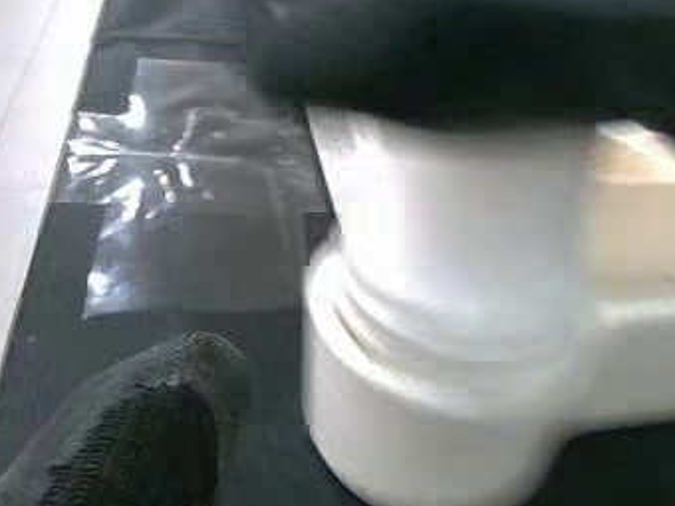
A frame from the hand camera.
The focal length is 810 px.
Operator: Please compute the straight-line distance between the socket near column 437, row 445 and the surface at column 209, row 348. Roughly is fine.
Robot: 6 centimeters
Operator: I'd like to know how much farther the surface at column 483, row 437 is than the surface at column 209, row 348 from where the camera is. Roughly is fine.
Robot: 4 centimeters
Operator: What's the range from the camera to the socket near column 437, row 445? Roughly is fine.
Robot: 14 centimeters
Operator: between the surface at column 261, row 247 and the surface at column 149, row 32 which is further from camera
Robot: the surface at column 149, row 32
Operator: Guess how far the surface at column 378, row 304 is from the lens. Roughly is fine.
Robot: 14 centimeters
